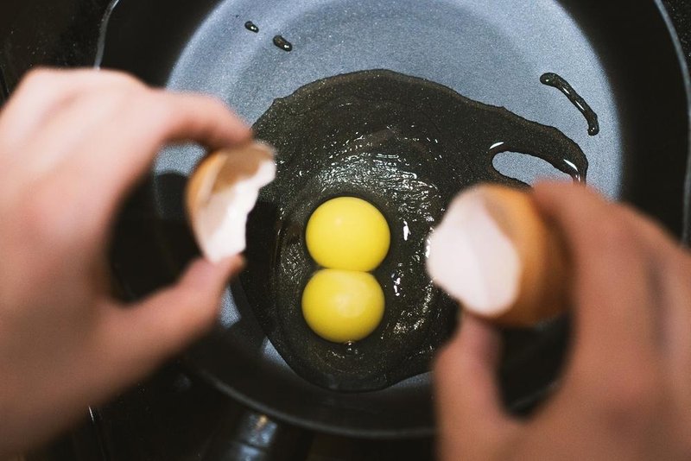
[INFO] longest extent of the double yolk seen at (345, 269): 6.0 cm
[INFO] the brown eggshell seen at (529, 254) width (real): 4.5 cm
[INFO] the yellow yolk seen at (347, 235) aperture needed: 3.5 cm
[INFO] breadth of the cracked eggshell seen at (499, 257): 3.9 cm
